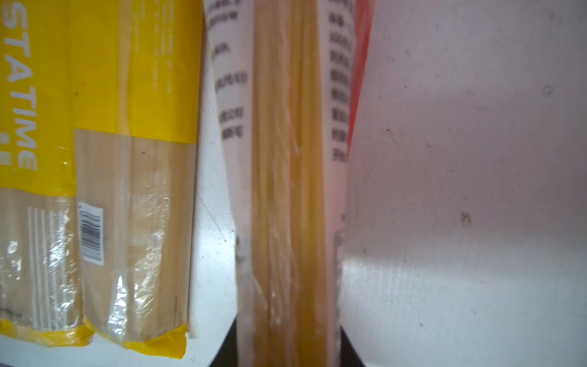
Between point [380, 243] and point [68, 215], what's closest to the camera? Closer: point [380, 243]
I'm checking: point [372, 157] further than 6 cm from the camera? Yes
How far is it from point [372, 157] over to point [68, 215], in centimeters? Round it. Just about 21 cm.
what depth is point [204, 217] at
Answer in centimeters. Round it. Its depth is about 15 cm.
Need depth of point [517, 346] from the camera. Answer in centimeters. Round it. Roughly 12 cm.
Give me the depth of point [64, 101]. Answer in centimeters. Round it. It's 14 cm away.
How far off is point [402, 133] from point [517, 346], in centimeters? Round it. Just about 14 cm.
